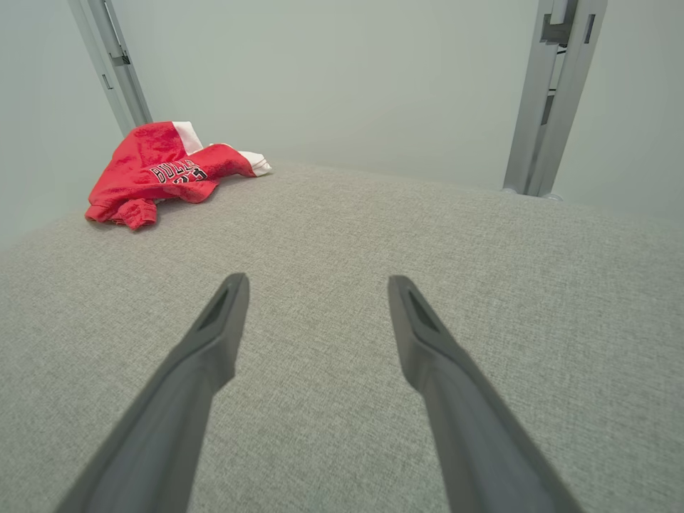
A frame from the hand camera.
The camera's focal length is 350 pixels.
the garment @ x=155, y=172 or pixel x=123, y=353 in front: pixel x=123, y=353
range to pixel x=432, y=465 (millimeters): 161
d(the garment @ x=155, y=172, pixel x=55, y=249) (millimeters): 136
